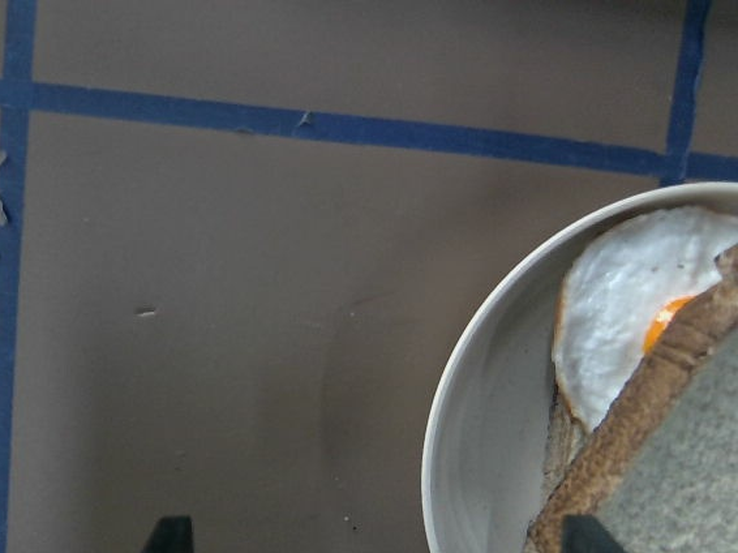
Input: In this photo, is the gripper on the right or the left side of the bread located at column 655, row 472?
(1) left
(2) right
Output: 1
Input: Hey, the gripper's getting a bit close to the egg — which way should it scoot sideways to line up?
(1) right
(2) left
Output: 1
Input: Is the gripper's fingertip position short of the egg after moving 0.097 metres forward?
(1) Yes
(2) No
Output: 2
Input: Is 0.049 metres forward too far, in the sense that the gripper's fingertips would go past the bread?
(1) No
(2) Yes
Output: 2
Input: The bread stays where it is. Does the egg need to move up or down in the image to get there?
(1) down
(2) up
Output: 1
